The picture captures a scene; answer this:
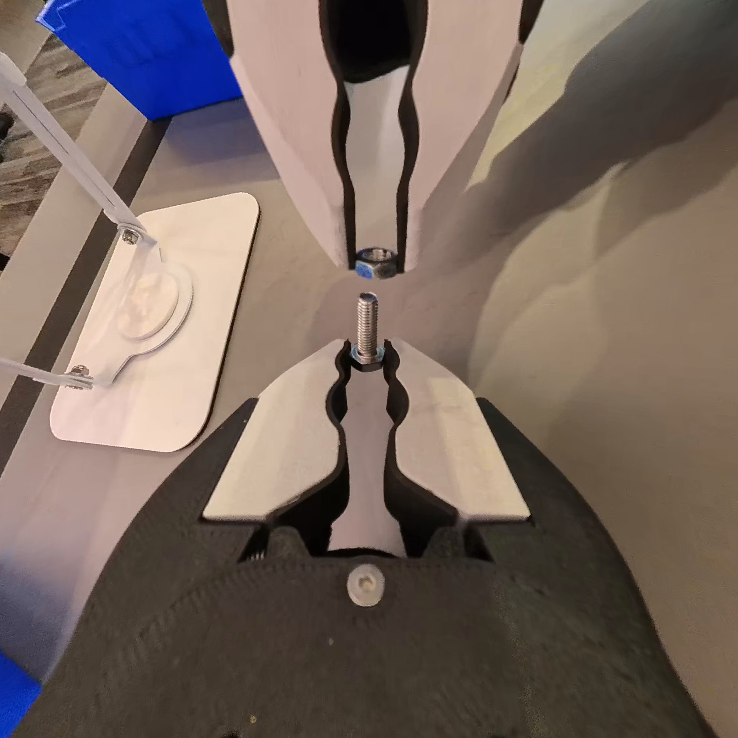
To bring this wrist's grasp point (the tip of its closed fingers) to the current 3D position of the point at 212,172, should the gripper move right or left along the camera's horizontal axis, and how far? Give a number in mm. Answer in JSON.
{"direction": "left", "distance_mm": 156}

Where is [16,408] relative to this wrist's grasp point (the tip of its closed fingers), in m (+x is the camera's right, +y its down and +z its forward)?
(-0.326, 0.047, 0.144)

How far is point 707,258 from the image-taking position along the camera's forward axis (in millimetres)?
154

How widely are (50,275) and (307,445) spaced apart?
0.44 metres

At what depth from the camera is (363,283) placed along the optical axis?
0.21 meters

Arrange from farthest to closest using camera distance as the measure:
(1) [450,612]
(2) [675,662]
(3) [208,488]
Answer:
(2) [675,662] > (3) [208,488] > (1) [450,612]

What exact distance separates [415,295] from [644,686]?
17.9cm

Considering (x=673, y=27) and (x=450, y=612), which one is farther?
(x=673, y=27)

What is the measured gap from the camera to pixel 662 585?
123mm

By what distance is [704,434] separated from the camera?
0.13 meters

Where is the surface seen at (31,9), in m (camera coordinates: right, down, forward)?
(-3.654, -3.896, 3.354)

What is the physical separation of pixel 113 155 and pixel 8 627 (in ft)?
1.57

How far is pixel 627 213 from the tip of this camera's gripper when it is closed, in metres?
0.17

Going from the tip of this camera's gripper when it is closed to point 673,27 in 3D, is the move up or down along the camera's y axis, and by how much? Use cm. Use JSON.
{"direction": "up", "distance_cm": 20.9}

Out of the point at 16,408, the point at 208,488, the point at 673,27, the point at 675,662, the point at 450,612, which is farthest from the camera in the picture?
the point at 16,408

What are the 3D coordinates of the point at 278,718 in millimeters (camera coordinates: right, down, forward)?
(-11, 42, 37)

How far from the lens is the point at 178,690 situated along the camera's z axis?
39 millimetres

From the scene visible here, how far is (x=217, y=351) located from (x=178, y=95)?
0.33 m

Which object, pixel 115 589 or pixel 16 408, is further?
pixel 16 408

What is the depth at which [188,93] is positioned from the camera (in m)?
0.34

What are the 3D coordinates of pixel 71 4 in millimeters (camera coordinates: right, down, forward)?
(-259, -317, 269)

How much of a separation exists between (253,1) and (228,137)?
12.56 inches

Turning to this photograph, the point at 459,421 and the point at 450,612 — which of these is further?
the point at 459,421

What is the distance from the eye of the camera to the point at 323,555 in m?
0.17

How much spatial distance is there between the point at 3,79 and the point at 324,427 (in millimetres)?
266

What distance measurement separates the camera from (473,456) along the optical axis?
75 millimetres

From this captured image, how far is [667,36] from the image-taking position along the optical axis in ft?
0.65
